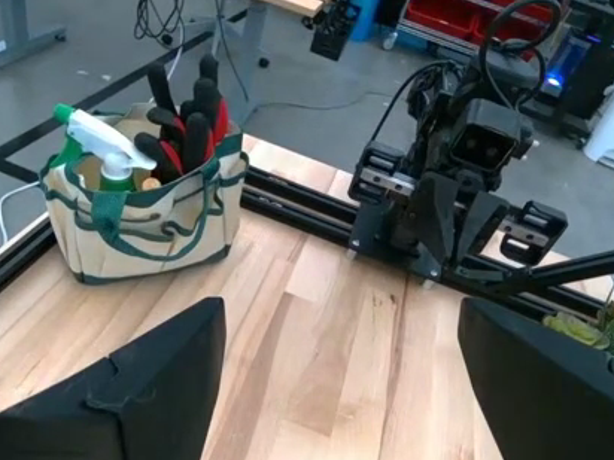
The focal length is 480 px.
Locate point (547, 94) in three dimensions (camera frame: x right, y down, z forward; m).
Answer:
(1.915, -1.079, 3.855)

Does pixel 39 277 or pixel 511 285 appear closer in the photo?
pixel 39 277

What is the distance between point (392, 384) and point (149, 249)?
28.1 cm

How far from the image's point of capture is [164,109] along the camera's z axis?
455mm

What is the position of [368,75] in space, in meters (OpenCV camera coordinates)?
(0.461, -1.159, 3.632)

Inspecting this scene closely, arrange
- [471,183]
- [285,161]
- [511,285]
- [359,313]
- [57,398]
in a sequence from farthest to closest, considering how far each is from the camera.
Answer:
[285,161] > [511,285] > [359,313] > [471,183] > [57,398]

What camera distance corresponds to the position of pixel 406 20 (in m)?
4.038

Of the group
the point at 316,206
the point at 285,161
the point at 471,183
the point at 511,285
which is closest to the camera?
the point at 471,183

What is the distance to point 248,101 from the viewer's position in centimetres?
265.5

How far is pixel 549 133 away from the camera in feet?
12.290

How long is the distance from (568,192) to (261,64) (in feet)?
7.022

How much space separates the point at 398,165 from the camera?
428 mm

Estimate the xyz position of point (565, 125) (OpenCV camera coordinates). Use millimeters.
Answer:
(1971, -795, 3689)

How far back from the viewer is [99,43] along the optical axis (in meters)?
2.882

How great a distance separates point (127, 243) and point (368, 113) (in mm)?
2850

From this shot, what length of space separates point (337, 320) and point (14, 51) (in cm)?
269.9

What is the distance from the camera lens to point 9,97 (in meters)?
2.221

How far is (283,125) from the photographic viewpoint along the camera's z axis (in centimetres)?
268.0

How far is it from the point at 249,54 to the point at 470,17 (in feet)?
8.072

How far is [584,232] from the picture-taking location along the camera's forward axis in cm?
267.9

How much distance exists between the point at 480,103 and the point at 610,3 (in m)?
3.908

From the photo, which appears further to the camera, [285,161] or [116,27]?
[116,27]

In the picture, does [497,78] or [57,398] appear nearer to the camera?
[57,398]
